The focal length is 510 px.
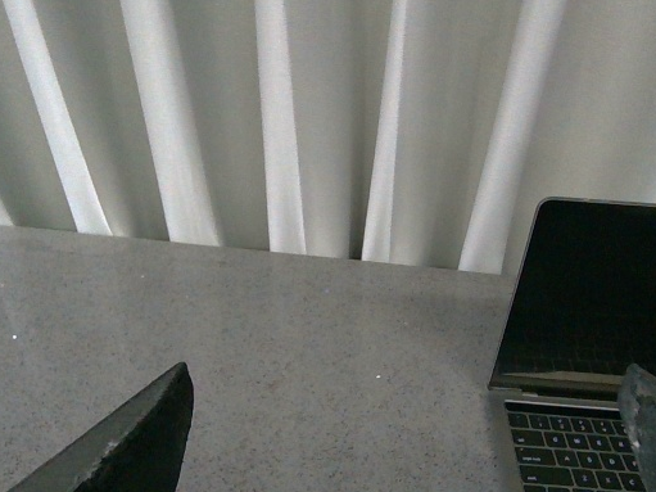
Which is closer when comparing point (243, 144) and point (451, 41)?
point (451, 41)

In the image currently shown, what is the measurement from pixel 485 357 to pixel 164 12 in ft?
1.602

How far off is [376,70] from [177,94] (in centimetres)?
22.6

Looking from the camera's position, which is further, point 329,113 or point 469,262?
point 469,262

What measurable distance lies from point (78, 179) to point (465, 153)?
0.491 metres

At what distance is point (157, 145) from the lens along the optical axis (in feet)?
2.095

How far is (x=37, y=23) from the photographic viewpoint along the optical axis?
56.8 cm

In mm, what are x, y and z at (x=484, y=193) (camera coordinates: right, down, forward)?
(185, -62, 599)

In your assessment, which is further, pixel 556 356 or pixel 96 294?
pixel 96 294

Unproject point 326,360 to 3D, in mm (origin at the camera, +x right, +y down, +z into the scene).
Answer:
(-1, 114, 507)

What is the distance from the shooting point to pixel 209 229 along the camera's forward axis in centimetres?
69.3

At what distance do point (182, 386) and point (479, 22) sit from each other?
568 mm

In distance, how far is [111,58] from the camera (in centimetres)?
62.2

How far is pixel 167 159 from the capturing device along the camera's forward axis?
64.5 cm

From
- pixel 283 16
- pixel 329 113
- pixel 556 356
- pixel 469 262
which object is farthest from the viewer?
pixel 469 262

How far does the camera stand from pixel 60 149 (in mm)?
657

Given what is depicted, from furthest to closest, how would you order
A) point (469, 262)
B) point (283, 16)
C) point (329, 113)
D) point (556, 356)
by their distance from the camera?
point (469, 262) > point (329, 113) > point (283, 16) > point (556, 356)

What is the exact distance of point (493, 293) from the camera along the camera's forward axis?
2.023 ft

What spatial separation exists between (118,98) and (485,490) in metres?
0.592

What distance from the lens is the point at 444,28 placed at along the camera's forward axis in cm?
52.8

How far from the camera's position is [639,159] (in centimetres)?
57.4

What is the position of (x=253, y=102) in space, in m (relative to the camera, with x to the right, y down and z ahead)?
(-0.087, -0.169, 0.619)

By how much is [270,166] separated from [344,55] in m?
0.153
